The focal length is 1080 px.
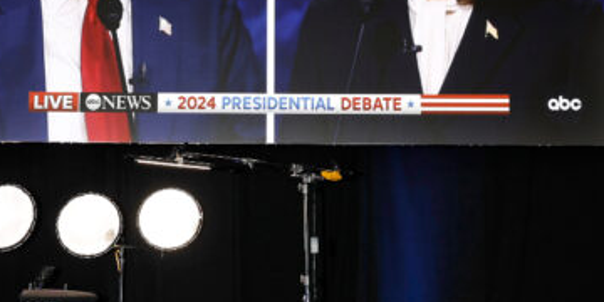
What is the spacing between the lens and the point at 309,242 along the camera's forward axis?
577 cm

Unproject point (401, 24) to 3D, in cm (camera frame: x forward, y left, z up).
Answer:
(594, -55, 70)

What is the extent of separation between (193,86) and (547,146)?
206cm

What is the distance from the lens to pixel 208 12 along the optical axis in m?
5.89

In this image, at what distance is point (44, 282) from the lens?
19.5ft

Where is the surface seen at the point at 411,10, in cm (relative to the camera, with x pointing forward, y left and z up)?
(596, -61, 78)

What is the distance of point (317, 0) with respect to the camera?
19.5 feet

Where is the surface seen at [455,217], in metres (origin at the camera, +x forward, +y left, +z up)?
(6.37, -0.89, -0.38)

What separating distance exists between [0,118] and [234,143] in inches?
50.1

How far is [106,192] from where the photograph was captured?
6.33 m

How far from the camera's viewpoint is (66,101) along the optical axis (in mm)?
5792

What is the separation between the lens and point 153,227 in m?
5.88

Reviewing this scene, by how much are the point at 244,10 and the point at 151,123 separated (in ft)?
2.64

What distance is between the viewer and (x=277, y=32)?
233 inches

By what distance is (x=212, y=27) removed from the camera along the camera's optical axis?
5881 mm

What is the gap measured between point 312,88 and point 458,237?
4.26 ft

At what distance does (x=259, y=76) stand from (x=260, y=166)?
1.64 ft
